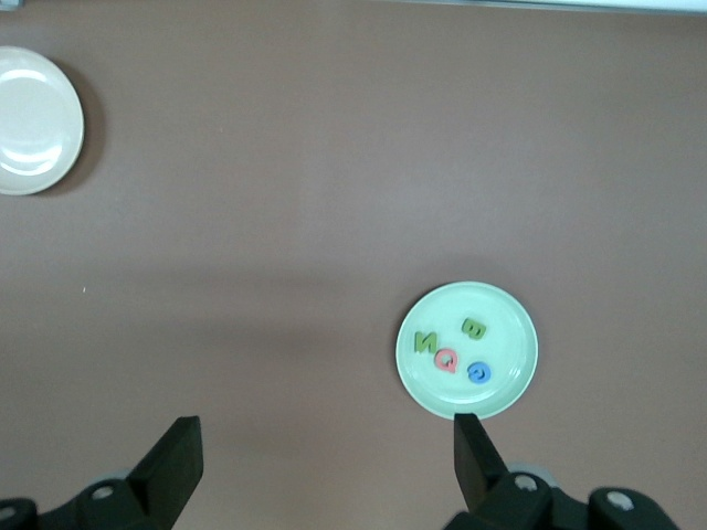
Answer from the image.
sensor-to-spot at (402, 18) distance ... 58.4 cm
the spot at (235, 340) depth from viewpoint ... 62.9 cm
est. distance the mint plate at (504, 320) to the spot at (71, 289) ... 63.7 cm
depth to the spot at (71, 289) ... 62.9 cm
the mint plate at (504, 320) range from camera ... 61.2 cm
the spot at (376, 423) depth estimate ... 63.4 cm
